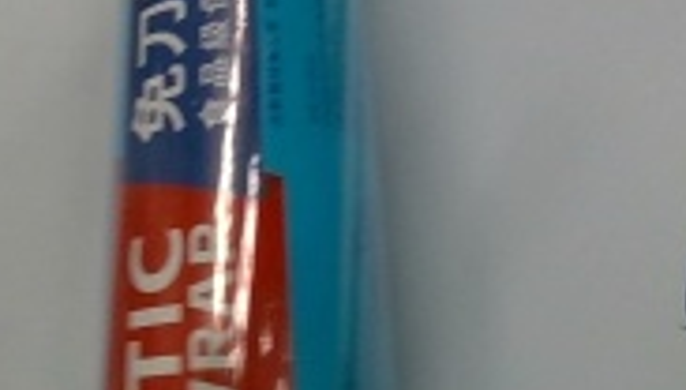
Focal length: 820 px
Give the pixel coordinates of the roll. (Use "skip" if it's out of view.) column 241, row 148
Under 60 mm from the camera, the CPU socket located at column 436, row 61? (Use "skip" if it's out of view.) skip
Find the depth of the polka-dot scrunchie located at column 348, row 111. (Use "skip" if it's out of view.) skip
